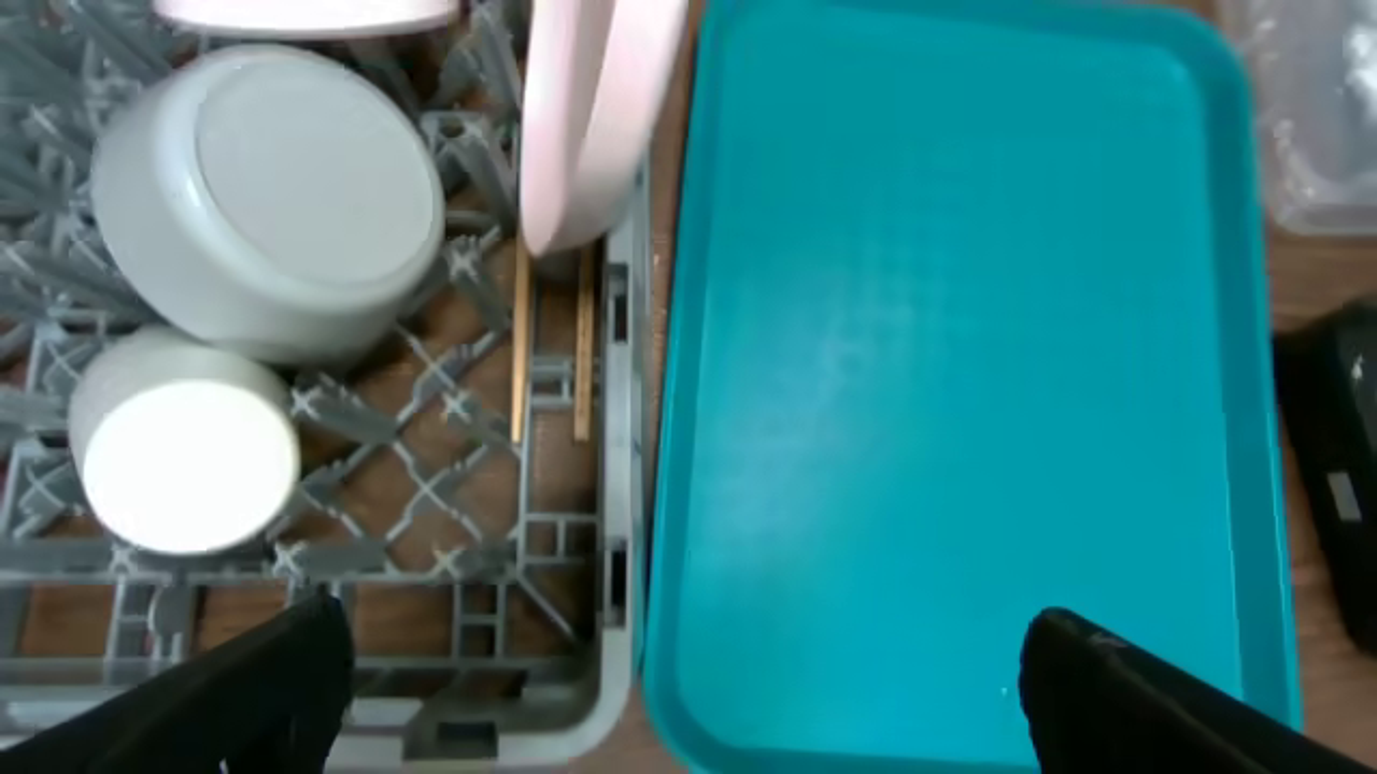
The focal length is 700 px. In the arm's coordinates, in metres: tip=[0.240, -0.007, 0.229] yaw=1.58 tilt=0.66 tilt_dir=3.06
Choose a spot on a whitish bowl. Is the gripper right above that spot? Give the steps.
Whitish bowl: pixel (272, 194)
Going straight down, the gripper lands at: (652, 563)
Error right in the image: about -0.132 m
Error up in the image: about 0.122 m
Image right, in the arm's axes = (cos(yaw), sin(yaw)) = (cos(1.58), sin(1.58)) = (-0.009, 1.000)
Image up, in the arm's axes = (-sin(yaw), cos(yaw)) = (-1.000, -0.009)
Move = error right * image right + error up * image up = -0.132 * (-0.009, 1.000) + 0.122 * (-1.000, -0.009) = (-0.121, -0.133) m
Goal = tip + move = (0.240, -0.007) + (-0.121, -0.133) = (0.119, -0.140) m
Distance to move = sqrt((-0.121)^2 + (-0.133)^2) = 0.180 m
Lined up (within 0.02 m)? 0.180 >= 0.02, so no
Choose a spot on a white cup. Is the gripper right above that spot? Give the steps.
White cup: pixel (183, 465)
Going straight down, the gripper lands at: (652, 563)
Error right in the image: about -0.148 m
Error up in the image: about 0.031 m
Image right, in the arm's axes = (cos(yaw), sin(yaw)) = (cos(1.58), sin(1.58)) = (-0.009, 1.000)
Image up, in the arm's axes = (-sin(yaw), cos(yaw)) = (-1.000, -0.009)
Move = error right * image right + error up * image up = -0.148 * (-0.009, 1.000) + 0.031 * (-1.000, -0.009) = (-0.030, -0.148) m
Goal = tip + move = (0.240, -0.007) + (-0.030, -0.148) = (0.210, -0.155) m
Distance to move = sqrt((-0.030)^2 + (-0.148)^2) = 0.151 m
Lined up (within 0.02 m)? 0.151 >= 0.02, so no
